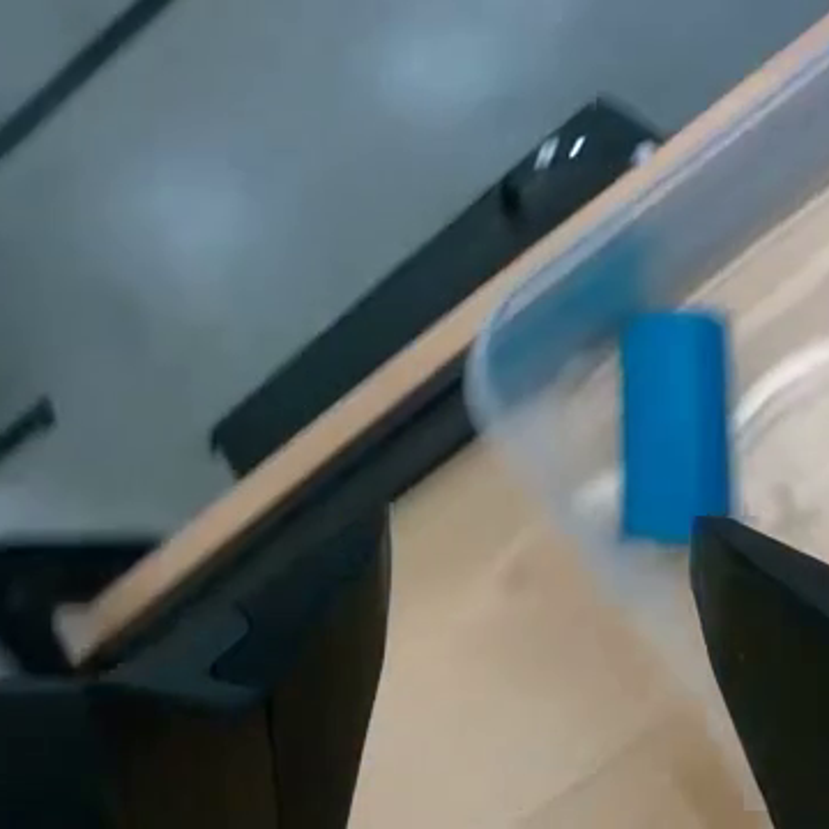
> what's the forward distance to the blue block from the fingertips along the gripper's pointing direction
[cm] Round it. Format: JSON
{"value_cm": 8}
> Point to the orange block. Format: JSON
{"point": null}
